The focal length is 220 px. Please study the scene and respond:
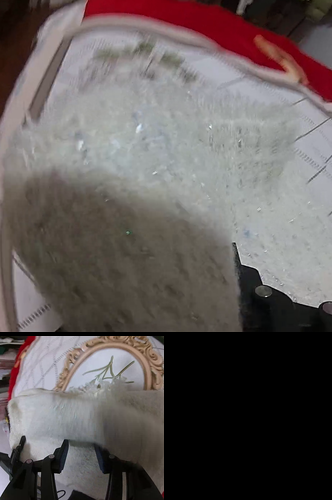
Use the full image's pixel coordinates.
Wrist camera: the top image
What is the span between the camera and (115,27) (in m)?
0.31

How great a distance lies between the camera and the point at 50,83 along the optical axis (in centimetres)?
23.0

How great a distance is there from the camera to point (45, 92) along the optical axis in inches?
8.75

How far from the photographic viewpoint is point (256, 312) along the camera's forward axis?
0.06 meters

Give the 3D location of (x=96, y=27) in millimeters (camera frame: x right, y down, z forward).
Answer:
(-124, -228, 300)

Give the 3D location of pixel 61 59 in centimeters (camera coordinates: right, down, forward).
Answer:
(-14.8, -14.5, 25.3)

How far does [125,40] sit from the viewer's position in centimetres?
30.0

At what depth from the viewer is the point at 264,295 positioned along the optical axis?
2.57 inches

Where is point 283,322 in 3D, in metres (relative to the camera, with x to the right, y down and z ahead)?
(0.036, 0.050, 0.050)

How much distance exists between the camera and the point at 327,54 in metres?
1.15

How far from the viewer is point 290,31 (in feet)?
4.63

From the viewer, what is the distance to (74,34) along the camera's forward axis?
0.28 m
